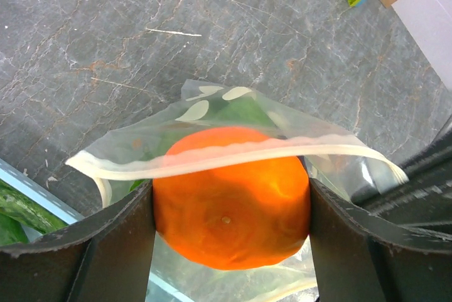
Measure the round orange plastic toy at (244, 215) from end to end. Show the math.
Physical size ~ 7.1 cm
Endpoints: (157, 230), (309, 205)
Size in pixels = sqrt((309 - 157)**2 + (230 - 205)**2) = 154 px
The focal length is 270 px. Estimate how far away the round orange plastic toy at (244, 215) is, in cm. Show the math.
Depth = focal length * physical size / size in pixels = 270 * 7.1 / 154 = 12.4 cm
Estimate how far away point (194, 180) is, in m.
0.116
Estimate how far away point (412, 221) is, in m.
0.119
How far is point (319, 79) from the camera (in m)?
0.411
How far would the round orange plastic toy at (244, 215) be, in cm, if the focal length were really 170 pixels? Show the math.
Depth = focal length * physical size / size in pixels = 170 * 7.1 / 154 = 7.8 cm
